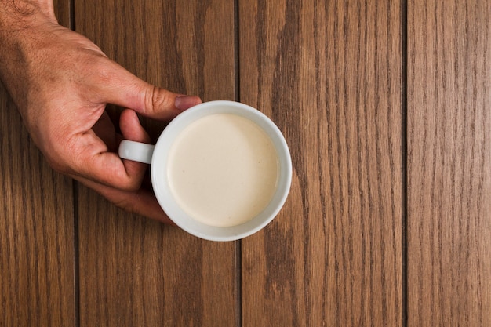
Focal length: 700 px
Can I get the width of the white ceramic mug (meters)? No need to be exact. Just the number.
0.09

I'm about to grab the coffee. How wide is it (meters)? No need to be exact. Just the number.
0.07

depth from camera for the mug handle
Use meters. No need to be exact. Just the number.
0.45

